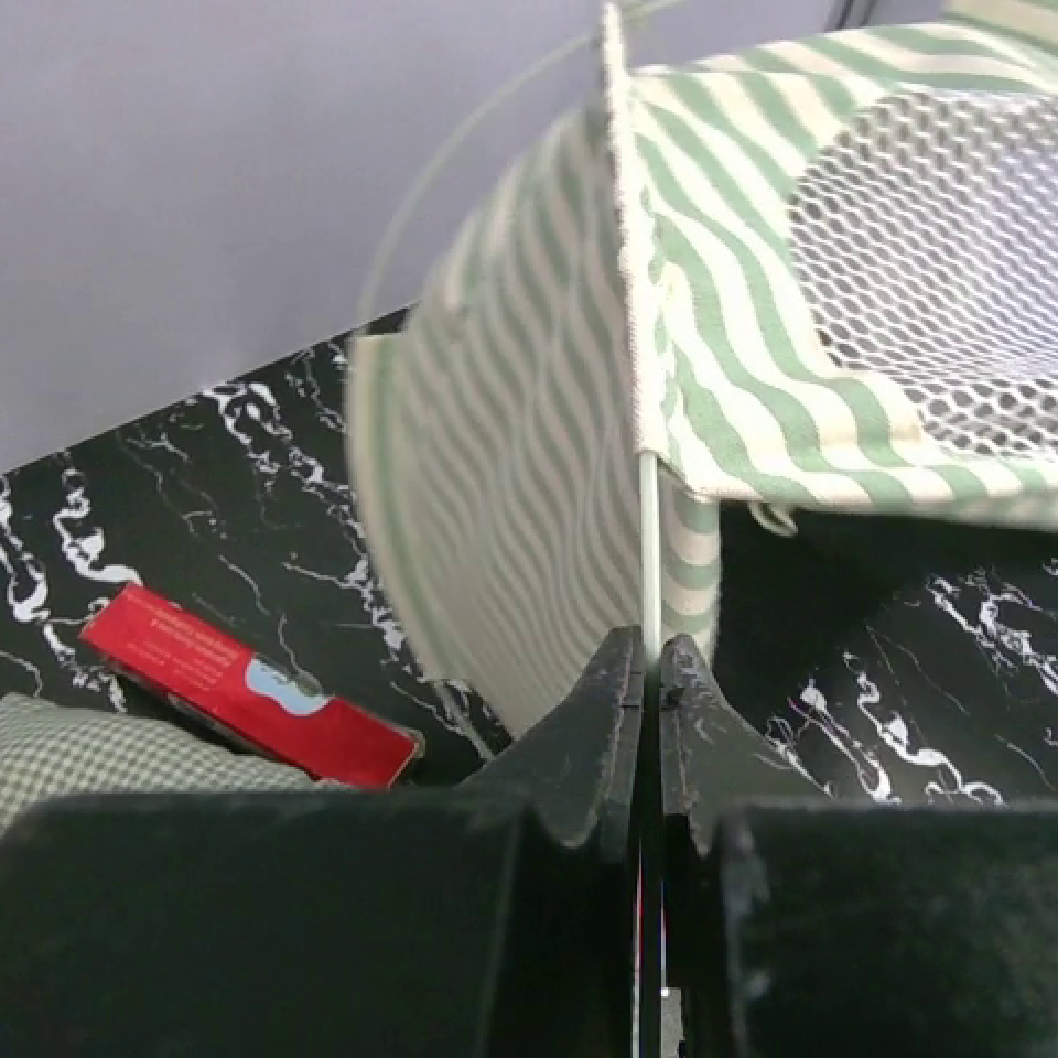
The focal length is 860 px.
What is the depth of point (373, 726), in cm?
46.6
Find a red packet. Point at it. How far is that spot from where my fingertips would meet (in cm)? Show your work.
Where the fingertips would meet: at (649, 649), depth ≈ 14.9 cm
Red packet: at (164, 649), depth ≈ 45.9 cm
Forward = object depth − fingertip depth = 45.9 − 14.9 = 31.0 cm
Right of the fingertips ≈ -26.5 cm
Down from the fingertips ≈ 4.1 cm
Total distance = √(forward² + right² + down²) = √(31.0² + (-26.5)² + 4.1²) = 41.0 cm
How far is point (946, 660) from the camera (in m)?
0.629
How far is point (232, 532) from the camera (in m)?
0.558
